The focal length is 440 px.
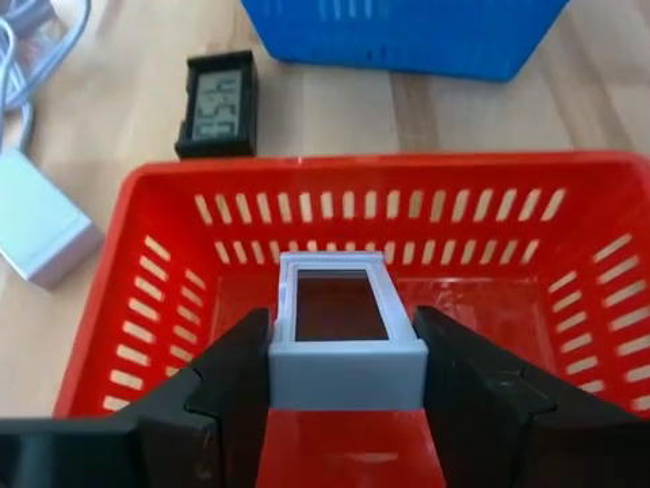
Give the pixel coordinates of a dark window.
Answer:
(333, 305)

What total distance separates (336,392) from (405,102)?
0.16 meters

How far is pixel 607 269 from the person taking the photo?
0.13 m

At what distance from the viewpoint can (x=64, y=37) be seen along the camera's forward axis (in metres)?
0.26

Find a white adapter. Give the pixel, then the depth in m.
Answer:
(22,216), 0.180 m

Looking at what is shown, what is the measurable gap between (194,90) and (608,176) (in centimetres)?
17.7

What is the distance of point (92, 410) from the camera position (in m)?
0.11

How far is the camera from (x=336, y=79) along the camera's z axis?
8.94 inches

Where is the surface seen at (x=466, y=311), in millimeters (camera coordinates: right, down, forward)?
(51, 25, 162)

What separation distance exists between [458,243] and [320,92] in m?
0.11

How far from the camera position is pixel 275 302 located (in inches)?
6.62

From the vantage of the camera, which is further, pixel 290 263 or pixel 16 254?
pixel 16 254

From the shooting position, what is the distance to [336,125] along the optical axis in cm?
21.2

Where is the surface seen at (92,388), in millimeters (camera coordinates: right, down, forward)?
(-59, 37, 108)

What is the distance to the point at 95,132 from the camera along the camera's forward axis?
22.4cm

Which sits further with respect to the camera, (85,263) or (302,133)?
(302,133)

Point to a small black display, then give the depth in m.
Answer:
(218, 105), 0.208 m

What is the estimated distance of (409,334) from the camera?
10.0 centimetres

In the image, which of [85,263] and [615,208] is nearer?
[615,208]

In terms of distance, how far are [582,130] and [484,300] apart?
0.324 ft
